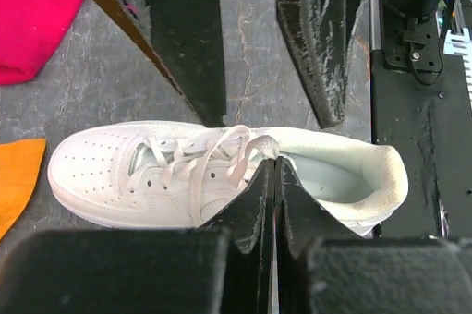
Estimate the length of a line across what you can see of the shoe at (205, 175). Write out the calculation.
Real size ~ 26.8 cm
Opposite edges: (48, 172), (406, 181)
Size in pixels = sqrt((406 - 48)**2 + (181 - 172)**2) = 358 px
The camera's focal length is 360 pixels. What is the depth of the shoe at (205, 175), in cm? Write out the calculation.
Distance = focal length * real size / size in pixels = 360 * 26.8 / 358 = 26.9 cm
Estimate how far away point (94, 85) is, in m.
0.372
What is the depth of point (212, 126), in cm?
15.2
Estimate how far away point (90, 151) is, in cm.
28.3
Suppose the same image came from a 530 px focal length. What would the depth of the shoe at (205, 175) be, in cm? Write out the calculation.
Distance = focal length * real size / size in pixels = 530 * 26.8 / 358 = 39.7 cm
